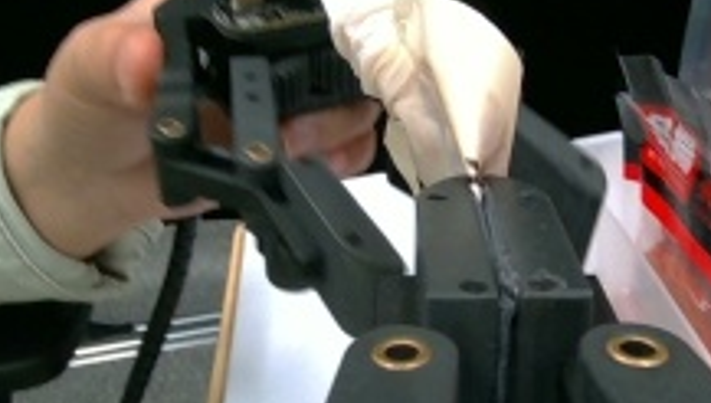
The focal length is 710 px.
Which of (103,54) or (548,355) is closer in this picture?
(548,355)

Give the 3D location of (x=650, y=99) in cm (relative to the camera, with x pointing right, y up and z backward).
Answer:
(11.7, 4.0, -27.1)

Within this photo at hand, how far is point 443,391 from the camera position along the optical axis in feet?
0.21

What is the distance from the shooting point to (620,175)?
0.33m

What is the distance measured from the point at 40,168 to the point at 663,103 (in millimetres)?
250

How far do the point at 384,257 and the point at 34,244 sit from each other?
24.0 centimetres

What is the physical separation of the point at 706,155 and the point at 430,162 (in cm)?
15.9

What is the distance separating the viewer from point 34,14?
107.6 cm

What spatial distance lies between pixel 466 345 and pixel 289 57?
0.15 metres

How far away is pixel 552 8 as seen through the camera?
108.3cm

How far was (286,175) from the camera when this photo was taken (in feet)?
0.51

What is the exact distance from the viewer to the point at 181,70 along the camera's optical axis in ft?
0.61

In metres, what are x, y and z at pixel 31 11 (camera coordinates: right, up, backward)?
(-0.469, 0.277, -1.072)

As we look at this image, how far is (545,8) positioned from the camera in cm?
108.2

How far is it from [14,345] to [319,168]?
31.7cm

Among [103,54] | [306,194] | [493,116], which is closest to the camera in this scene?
[493,116]

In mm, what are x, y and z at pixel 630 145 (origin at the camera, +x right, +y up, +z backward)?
(121, 24, -302)

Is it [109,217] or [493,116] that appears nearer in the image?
[493,116]

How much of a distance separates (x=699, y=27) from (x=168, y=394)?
4.143ft

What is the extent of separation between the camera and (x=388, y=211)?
466 mm

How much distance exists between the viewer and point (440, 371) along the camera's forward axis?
67mm

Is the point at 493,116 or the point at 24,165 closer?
the point at 493,116

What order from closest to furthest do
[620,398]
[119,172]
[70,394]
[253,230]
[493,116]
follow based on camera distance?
[620,398] → [493,116] → [253,230] → [119,172] → [70,394]
